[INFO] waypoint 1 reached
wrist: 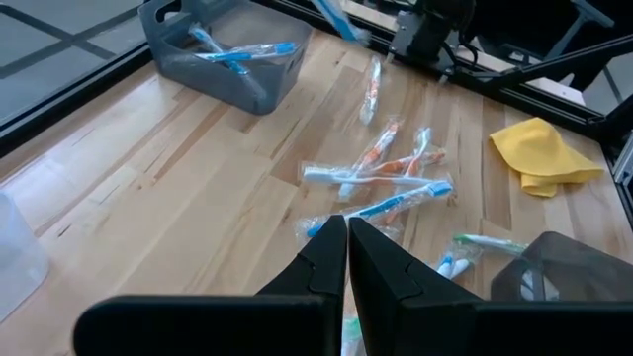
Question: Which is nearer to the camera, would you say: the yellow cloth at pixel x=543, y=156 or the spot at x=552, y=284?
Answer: The spot at x=552, y=284

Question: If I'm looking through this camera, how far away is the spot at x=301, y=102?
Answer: 470 millimetres

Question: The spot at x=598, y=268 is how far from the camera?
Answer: 264 millimetres

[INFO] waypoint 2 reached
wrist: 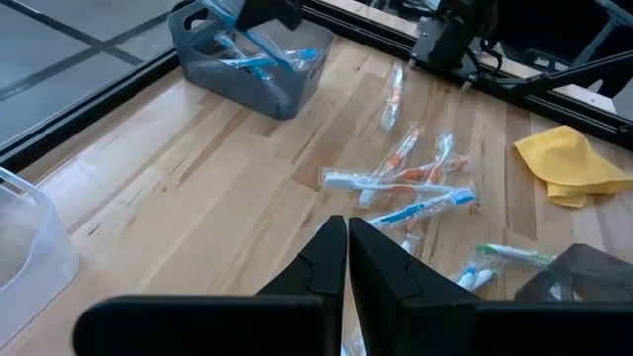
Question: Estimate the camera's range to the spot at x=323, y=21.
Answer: 628 millimetres

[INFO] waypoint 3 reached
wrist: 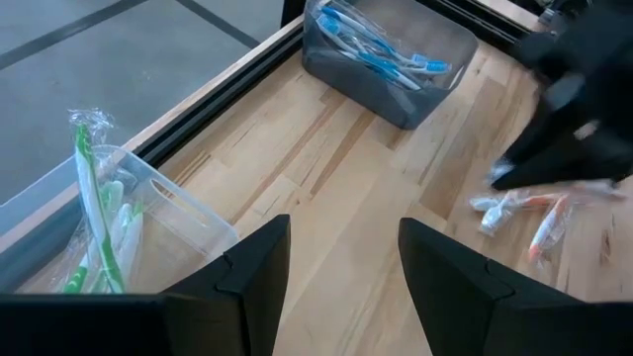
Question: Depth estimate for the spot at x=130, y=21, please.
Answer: 1596 millimetres

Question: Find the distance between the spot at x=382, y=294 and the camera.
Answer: 297 millimetres

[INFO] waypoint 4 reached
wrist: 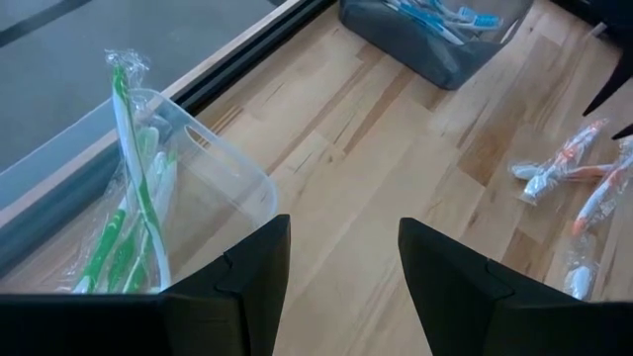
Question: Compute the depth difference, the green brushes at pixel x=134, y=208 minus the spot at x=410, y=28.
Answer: -122 millimetres

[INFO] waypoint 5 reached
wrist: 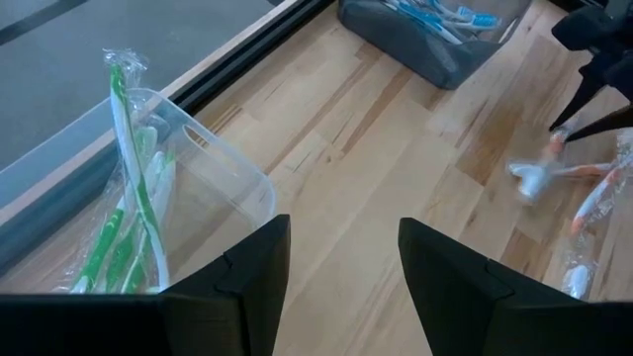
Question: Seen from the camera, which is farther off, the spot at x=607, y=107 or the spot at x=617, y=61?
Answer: The spot at x=607, y=107

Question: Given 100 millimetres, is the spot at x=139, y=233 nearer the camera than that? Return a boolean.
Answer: False

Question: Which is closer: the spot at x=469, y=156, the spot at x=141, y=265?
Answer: The spot at x=141, y=265

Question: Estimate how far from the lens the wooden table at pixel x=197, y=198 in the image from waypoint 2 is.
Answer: 338 millimetres

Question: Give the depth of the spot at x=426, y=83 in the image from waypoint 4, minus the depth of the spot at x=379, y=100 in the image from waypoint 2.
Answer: -133 millimetres

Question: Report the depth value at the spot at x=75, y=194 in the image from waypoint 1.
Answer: 308 millimetres

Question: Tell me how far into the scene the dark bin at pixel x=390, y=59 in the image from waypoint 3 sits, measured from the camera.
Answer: 408 millimetres

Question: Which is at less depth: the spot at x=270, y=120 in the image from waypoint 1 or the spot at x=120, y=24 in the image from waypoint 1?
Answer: The spot at x=270, y=120 in the image from waypoint 1

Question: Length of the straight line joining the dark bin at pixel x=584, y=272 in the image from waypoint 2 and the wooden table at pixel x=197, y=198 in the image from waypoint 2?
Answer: 364 millimetres

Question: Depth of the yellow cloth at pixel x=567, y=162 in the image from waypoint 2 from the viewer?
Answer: 456 millimetres

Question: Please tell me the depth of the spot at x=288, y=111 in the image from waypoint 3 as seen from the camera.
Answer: 382 millimetres

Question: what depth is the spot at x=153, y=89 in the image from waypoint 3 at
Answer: 1414 millimetres

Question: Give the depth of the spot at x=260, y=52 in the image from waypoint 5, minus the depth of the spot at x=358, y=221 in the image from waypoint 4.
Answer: 53 millimetres

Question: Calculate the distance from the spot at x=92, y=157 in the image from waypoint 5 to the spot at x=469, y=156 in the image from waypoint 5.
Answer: 357 millimetres

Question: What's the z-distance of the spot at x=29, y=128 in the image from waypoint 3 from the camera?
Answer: 1202 millimetres

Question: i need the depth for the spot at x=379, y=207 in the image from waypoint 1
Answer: 361 millimetres

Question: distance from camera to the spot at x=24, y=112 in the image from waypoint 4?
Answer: 1173 millimetres

